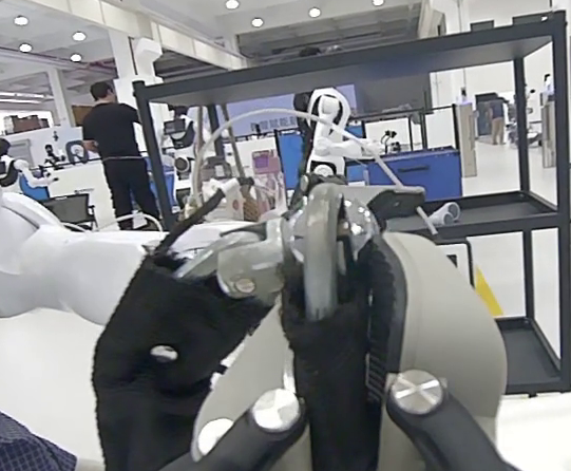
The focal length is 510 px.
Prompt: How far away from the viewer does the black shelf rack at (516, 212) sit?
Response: 0.991m

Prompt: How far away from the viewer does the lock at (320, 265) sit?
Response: 0.102m

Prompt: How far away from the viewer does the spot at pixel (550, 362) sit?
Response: 0.983m

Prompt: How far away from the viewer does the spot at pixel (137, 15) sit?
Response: 7.119m

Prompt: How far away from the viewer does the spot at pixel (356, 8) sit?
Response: 6.949m

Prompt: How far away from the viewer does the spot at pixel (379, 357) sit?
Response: 0.100m

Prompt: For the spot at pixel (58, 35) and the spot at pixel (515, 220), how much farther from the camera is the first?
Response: 5.890m

